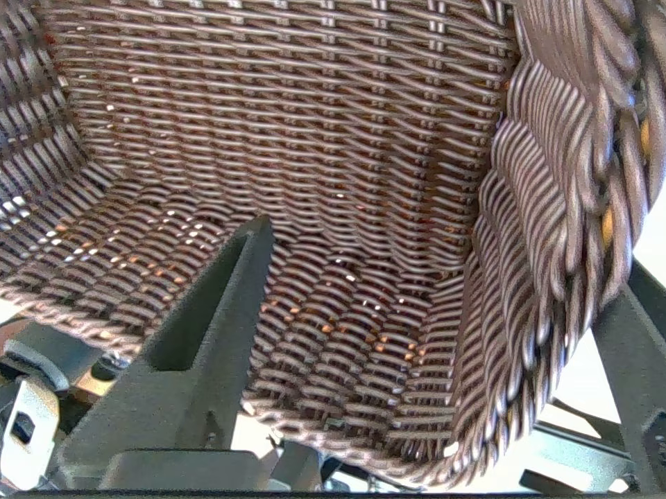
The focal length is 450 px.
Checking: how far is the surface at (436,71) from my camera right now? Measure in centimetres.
About 21.8 centimetres.
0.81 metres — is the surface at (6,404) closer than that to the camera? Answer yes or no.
yes
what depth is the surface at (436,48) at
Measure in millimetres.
Approximately 214 millimetres.
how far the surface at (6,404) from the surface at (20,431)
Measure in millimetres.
Somewhere around 32 millimetres.
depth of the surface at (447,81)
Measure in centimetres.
Around 21.9 centimetres.
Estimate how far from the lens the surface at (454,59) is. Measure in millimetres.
Maybe 213 millimetres.
